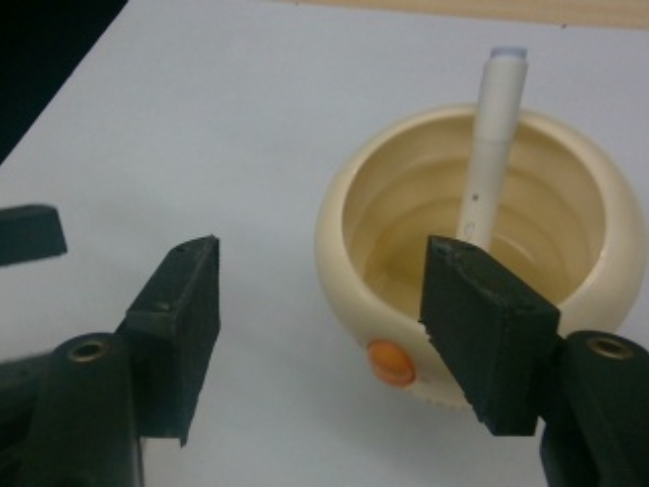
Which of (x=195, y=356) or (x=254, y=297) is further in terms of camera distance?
(x=254, y=297)

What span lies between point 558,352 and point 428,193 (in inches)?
5.58

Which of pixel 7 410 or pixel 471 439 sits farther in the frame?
pixel 471 439

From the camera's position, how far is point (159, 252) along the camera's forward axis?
0.948ft

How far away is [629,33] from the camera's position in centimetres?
27.0

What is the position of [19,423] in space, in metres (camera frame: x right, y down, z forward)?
(-0.057, 0.034, 0.077)

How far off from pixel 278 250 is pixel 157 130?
0.159 meters

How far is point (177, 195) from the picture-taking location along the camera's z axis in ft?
1.005

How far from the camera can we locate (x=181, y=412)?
6.9cm

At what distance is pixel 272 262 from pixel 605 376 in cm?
21.2

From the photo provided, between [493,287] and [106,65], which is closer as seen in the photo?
[493,287]

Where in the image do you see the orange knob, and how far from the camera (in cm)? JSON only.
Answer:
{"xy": [392, 362], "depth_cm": 13.5}

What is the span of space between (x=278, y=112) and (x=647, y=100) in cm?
21.6

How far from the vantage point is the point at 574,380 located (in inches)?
2.60

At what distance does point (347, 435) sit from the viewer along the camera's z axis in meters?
0.214

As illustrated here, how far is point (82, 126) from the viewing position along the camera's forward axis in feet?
1.206

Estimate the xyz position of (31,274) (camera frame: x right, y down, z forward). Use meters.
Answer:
(-0.219, 0.024, 0.309)

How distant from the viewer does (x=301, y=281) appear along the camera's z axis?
255mm
